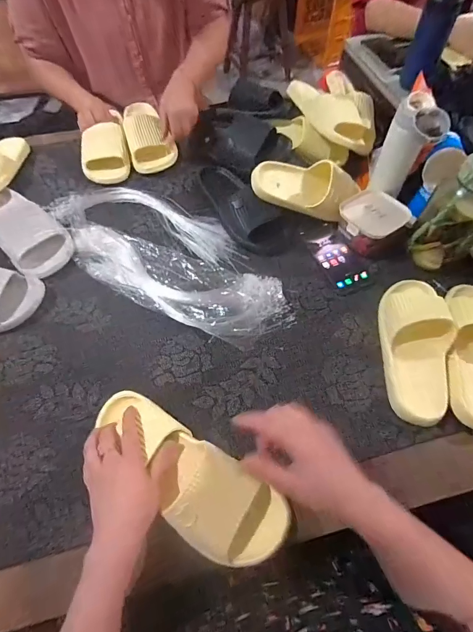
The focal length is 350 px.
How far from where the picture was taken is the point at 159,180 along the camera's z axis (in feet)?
2.643

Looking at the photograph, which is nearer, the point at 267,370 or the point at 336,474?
the point at 336,474

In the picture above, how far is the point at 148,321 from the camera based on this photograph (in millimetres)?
602

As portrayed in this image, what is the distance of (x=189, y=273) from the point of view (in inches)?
25.89

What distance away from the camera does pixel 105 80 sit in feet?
3.034

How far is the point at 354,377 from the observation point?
0.554 metres

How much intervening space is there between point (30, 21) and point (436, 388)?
1.148 metres

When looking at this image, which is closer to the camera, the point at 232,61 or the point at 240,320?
the point at 240,320

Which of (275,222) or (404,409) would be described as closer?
(404,409)

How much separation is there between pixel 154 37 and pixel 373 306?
0.843 metres

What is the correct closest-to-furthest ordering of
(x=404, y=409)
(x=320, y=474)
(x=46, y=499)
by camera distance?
(x=320, y=474), (x=46, y=499), (x=404, y=409)

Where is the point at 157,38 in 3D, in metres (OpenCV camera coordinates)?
(-0.196, -0.689, 0.870)

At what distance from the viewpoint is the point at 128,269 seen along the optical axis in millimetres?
654

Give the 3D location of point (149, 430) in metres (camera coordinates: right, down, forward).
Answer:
(-0.116, 0.151, 0.463)

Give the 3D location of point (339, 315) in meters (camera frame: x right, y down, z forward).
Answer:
(0.181, -0.002, 0.617)

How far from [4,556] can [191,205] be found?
0.645m

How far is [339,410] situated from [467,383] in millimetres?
196

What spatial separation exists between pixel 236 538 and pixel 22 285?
535mm

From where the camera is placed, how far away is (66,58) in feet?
2.866

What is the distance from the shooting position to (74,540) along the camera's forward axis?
1.455 ft

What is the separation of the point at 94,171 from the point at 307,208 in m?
0.473

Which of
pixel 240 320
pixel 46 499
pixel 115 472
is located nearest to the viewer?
pixel 115 472

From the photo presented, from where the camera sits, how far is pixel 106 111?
837mm
